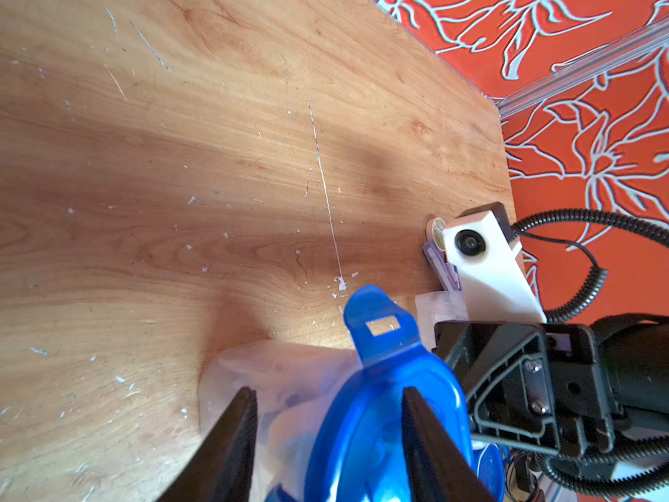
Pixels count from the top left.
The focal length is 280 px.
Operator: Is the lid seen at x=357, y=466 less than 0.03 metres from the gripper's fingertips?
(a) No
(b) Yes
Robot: (b) Yes
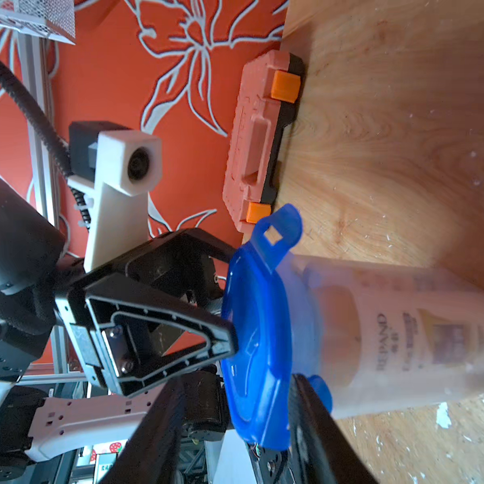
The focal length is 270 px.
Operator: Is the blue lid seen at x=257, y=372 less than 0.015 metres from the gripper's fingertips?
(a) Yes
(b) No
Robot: (b) No
